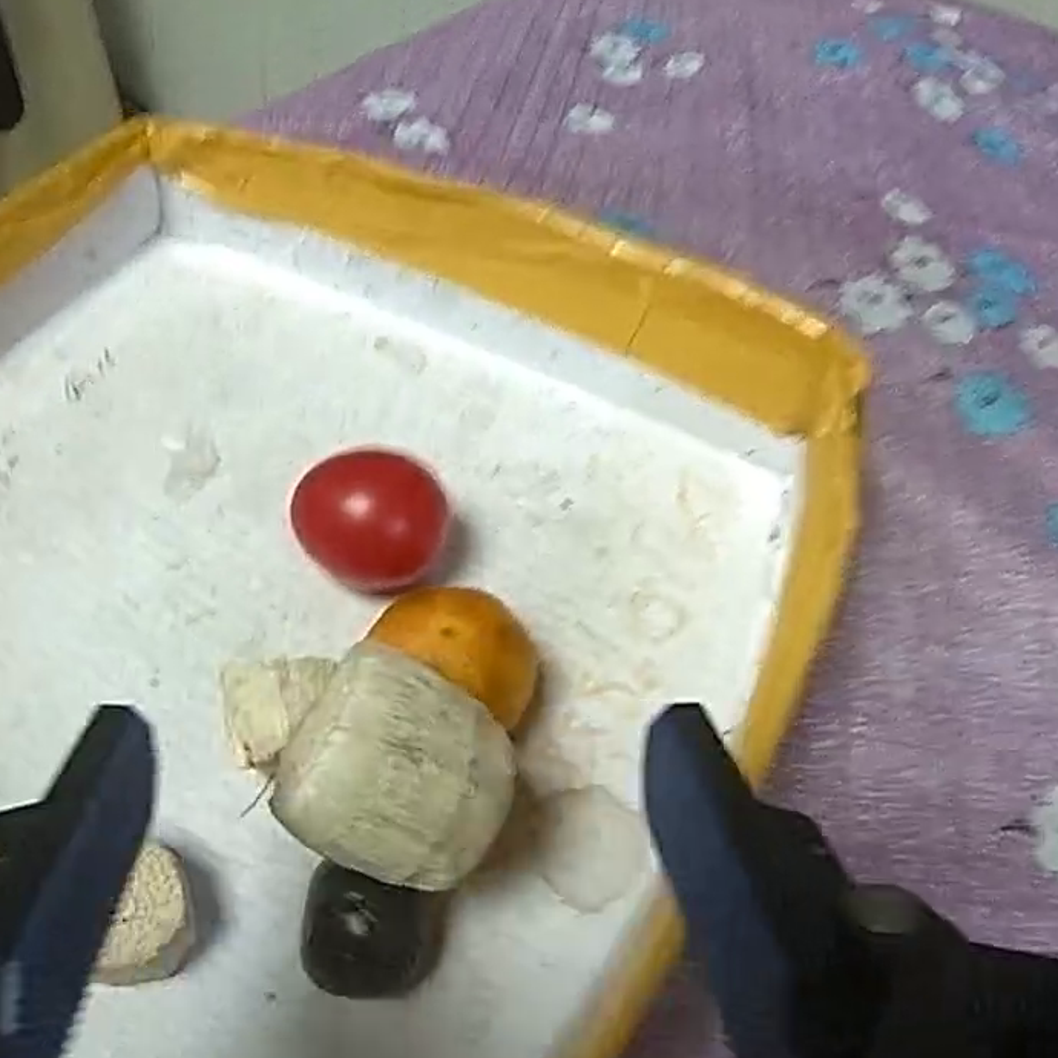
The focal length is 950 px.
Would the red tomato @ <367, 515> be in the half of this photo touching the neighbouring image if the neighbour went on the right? no
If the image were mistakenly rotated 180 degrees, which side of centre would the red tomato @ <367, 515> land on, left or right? right
